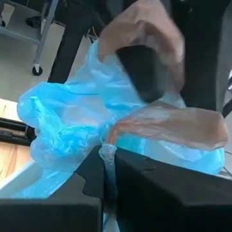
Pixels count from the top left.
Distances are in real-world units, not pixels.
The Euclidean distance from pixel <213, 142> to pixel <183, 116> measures 17 mm.
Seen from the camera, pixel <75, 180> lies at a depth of 68 mm.
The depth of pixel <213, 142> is 103 mm.
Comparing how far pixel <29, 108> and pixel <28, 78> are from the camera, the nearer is pixel <29, 108>.
